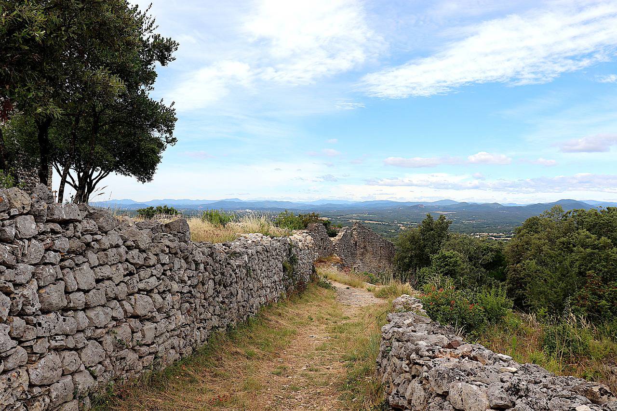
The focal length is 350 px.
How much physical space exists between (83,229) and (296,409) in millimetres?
4490

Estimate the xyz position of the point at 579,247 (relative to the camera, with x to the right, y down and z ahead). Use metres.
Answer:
(9.60, 1.49, 12.38)

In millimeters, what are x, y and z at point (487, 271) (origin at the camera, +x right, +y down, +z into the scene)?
(14029, 5174, 27344)

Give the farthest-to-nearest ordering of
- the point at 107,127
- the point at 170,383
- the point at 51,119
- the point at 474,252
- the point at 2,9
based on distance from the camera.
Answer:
1. the point at 474,252
2. the point at 107,127
3. the point at 51,119
4. the point at 2,9
5. the point at 170,383

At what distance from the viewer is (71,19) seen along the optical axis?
9.50 metres

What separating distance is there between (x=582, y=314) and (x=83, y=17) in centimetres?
1497

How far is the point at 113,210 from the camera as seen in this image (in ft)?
31.4

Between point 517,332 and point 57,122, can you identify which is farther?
point 57,122

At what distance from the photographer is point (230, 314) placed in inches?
349

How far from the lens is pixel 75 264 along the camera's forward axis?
15.9 ft

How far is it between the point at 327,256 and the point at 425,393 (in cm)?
2396

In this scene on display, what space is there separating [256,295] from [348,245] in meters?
21.1

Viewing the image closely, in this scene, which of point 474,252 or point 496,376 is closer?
point 496,376

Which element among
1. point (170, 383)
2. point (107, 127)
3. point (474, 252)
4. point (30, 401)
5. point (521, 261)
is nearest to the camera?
point (30, 401)

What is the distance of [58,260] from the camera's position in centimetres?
452

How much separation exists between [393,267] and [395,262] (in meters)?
0.78

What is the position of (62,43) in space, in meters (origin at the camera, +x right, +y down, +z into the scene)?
(-6.58, -4.34, 9.35)

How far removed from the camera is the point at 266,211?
17844 millimetres

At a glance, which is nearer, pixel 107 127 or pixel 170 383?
pixel 170 383

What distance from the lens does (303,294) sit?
48.0 feet

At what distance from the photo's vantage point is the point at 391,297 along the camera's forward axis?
14.8m

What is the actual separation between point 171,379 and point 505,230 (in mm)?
67768

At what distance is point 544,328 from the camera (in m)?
6.65
